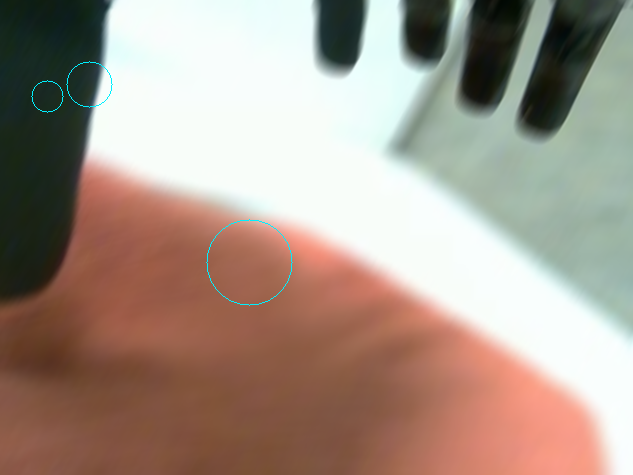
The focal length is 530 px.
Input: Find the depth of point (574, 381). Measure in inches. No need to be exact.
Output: 15 in
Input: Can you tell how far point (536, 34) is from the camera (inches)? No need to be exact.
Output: 29 in
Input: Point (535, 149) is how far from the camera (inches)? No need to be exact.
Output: 28 in
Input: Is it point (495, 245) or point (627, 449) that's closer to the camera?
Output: point (627, 449)
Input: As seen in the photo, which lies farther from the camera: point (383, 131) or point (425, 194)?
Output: point (383, 131)
